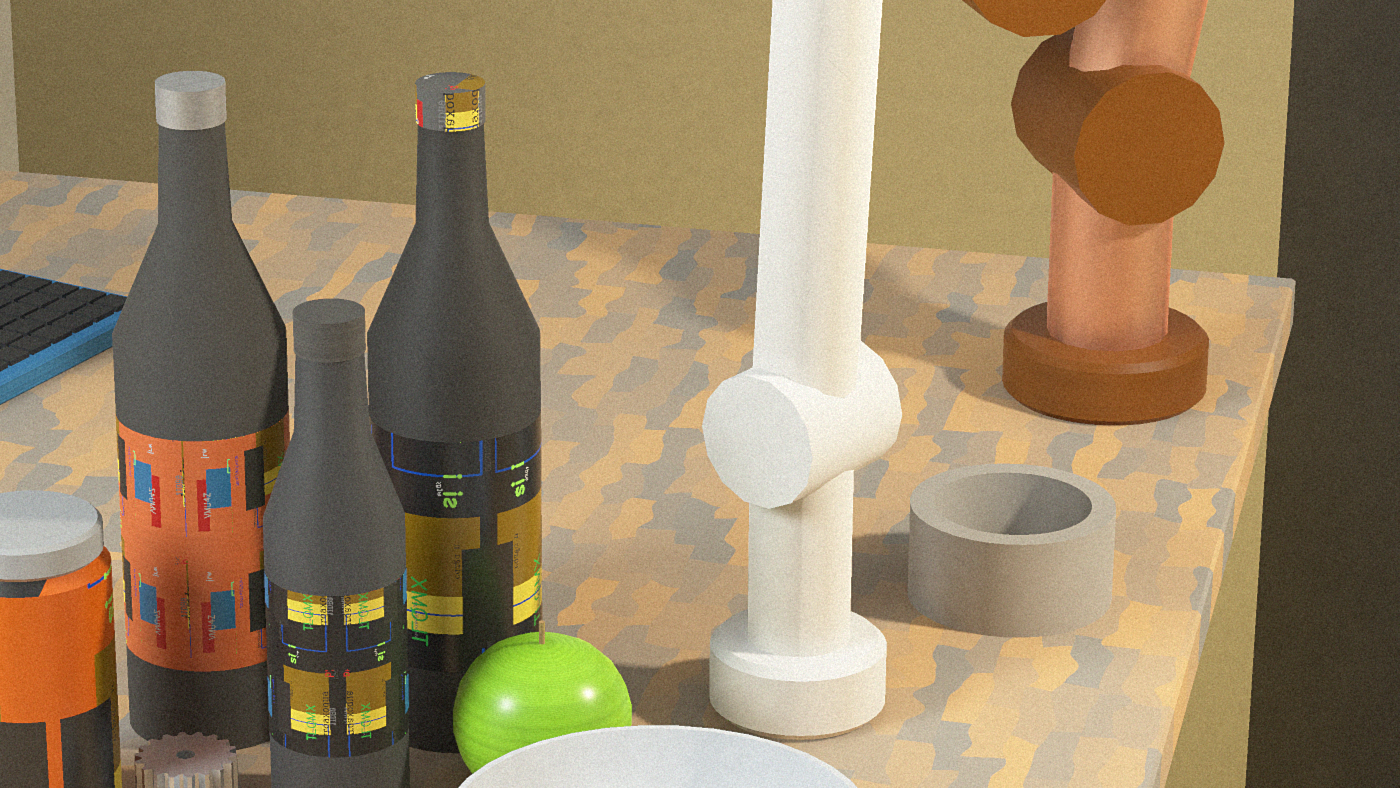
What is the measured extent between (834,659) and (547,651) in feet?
0.490

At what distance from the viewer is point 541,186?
523.2cm

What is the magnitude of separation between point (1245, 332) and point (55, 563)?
861 mm

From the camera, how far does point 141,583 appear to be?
188.7 centimetres

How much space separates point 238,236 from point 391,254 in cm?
65.7

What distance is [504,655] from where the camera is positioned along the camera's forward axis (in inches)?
72.49

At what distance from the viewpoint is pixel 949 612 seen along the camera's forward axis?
203.3cm

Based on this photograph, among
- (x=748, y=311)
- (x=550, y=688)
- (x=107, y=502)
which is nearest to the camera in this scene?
(x=550, y=688)

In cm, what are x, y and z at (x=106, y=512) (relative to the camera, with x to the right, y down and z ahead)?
(-29.9, 6.0, 215.4)

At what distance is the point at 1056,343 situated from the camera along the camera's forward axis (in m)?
2.288

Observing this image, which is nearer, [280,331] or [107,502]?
[280,331]

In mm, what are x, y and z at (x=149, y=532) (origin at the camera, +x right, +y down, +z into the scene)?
(-241, 61, 1873)

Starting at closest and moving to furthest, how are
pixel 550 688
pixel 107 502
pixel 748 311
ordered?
pixel 550 688, pixel 107 502, pixel 748 311

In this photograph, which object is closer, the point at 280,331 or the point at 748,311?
the point at 280,331

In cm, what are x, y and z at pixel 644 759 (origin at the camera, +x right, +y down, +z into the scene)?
(-2.3, 15.4, 180.2)

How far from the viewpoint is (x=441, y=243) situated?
72.43 inches

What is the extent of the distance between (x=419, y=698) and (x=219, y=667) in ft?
0.294

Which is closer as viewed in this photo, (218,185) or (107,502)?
(218,185)

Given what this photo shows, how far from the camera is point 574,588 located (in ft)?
6.802

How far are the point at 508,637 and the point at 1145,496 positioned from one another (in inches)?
16.92

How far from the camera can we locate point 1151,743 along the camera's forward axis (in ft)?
6.306

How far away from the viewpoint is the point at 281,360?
1.866m

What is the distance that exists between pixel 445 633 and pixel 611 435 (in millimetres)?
385
